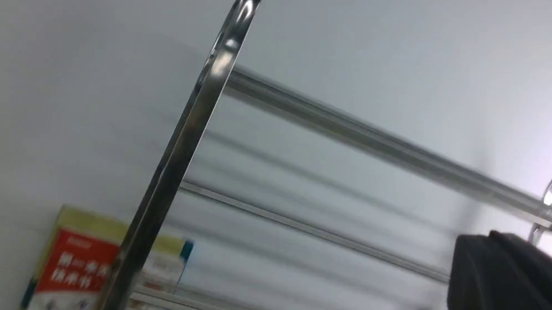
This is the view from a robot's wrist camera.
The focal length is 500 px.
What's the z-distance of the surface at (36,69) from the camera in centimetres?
around 66.3 centimeters
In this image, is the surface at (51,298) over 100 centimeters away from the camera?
no
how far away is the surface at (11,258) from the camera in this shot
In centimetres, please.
around 66.2 centimeters
